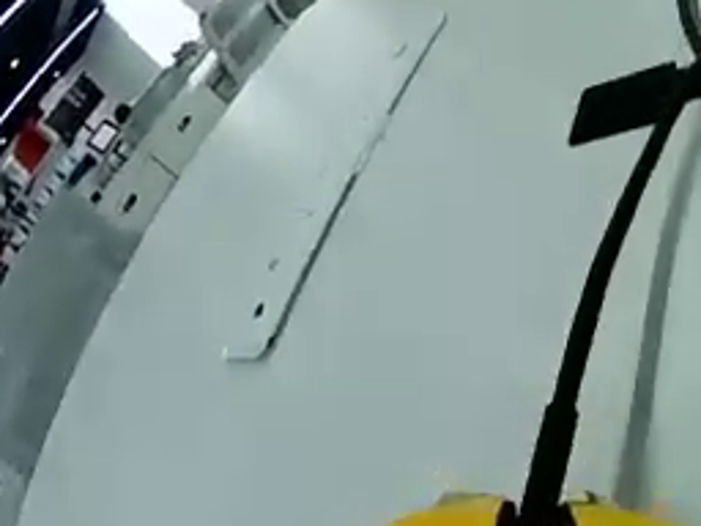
Along the camera's viewing axis, point (x=67, y=362) is 0.83 m out.
Comparing point (x=72, y=502) and point (x=442, y=173), the smaller distance from the camera belongs to point (x=442, y=173).
The depth gap between point (x=603, y=127) and the farther point (x=365, y=26) is 0.39 m.
Point (x=617, y=362) sits 0.14 m from the camera.
The distance from the camera to point (x=297, y=278) is 0.33 m.
The actual distance between point (x=72, y=502) and point (x=603, y=127) is close to 0.55 m.
